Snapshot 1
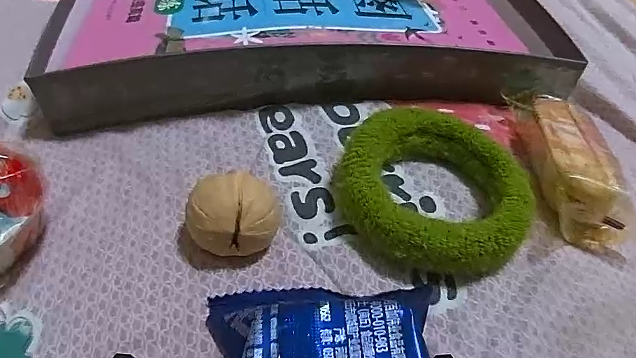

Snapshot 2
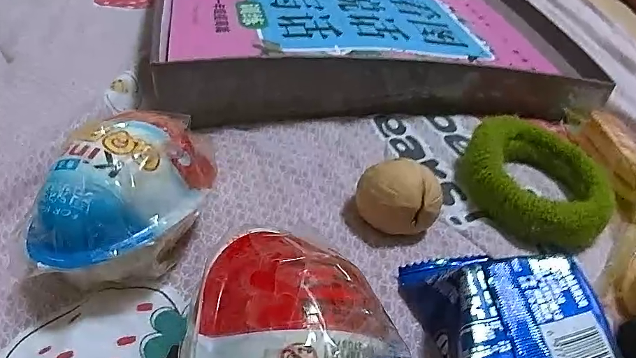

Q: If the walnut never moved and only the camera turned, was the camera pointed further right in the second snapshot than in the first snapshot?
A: No.
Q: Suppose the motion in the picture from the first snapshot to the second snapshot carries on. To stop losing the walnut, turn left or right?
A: Right.
